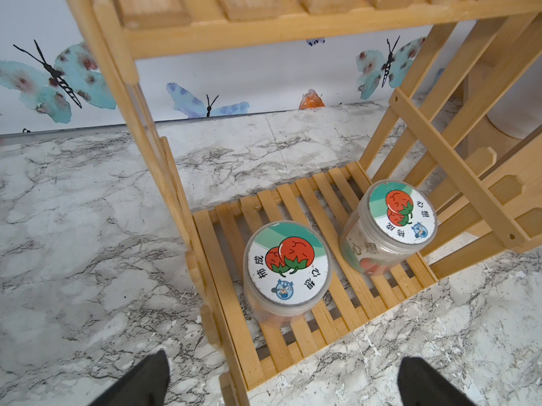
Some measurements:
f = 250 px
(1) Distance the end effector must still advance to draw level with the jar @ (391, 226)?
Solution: Approx. 17.1 cm.
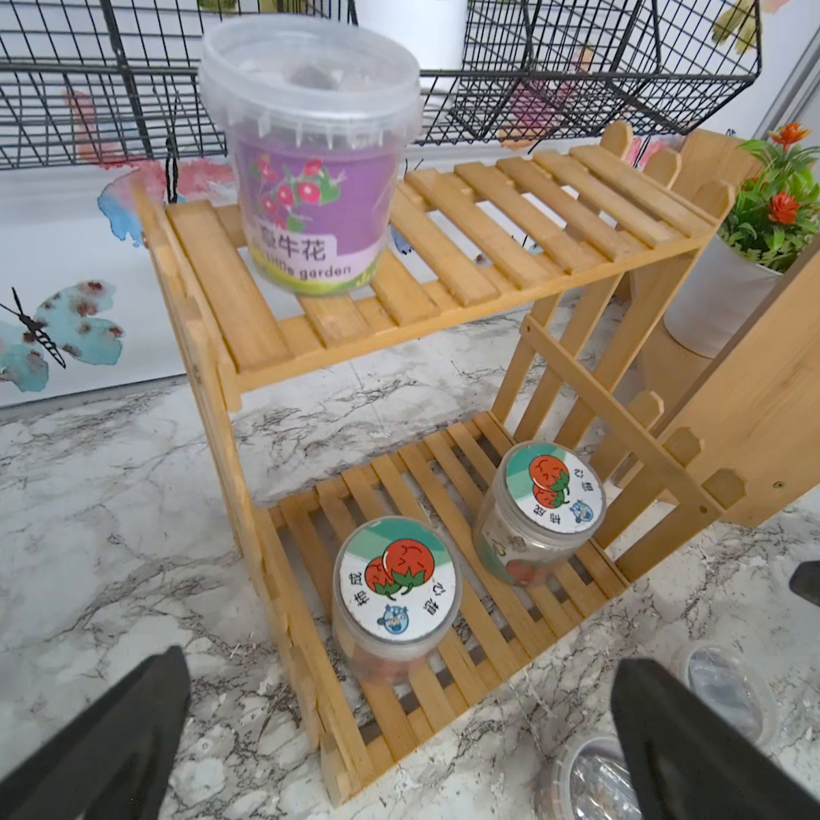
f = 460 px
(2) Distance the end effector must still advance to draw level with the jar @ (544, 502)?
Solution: Approx. 21.5 cm.
